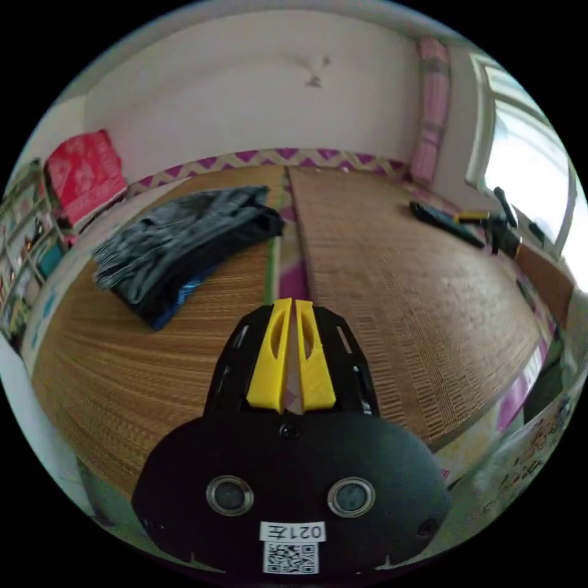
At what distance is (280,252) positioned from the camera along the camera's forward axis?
0.439 m

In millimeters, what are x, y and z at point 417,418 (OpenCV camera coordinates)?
(179, 181, 184)

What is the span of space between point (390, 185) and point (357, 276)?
52.43 inches

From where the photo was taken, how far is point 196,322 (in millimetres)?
280

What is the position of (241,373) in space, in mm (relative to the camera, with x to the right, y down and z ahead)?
(-25, 34, 70)

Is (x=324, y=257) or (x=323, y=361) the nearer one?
(x=323, y=361)

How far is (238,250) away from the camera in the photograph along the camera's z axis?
0.365 metres

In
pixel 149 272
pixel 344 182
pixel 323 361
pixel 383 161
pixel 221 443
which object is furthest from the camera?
pixel 383 161

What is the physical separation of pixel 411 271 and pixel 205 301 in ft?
1.613

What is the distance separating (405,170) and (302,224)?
6.968ft

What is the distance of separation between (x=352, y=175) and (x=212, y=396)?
5.577 feet

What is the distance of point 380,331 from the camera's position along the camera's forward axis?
28.4 centimetres

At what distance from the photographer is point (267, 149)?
137.5cm

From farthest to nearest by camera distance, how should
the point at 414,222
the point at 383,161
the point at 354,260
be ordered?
the point at 383,161 → the point at 414,222 → the point at 354,260

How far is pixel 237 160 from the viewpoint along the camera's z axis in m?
1.405

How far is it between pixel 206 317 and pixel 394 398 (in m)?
0.340

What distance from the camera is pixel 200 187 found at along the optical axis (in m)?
0.983

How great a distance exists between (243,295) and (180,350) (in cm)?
15.1

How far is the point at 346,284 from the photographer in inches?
13.99

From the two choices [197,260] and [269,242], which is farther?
[269,242]

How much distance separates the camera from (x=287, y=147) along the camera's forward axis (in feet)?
4.544

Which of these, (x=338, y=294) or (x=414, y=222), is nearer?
(x=338, y=294)

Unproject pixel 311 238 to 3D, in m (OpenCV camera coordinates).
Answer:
(0.037, -0.167, 0.468)
